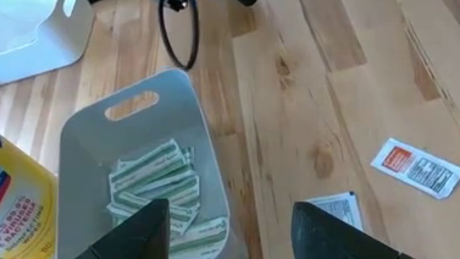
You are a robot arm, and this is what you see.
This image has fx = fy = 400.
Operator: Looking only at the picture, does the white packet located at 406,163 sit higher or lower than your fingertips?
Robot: higher
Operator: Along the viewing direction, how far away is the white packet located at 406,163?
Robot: 12.8 inches
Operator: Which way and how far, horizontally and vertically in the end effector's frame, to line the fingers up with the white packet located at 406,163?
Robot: 6.2 inches right, 2.4 inches down
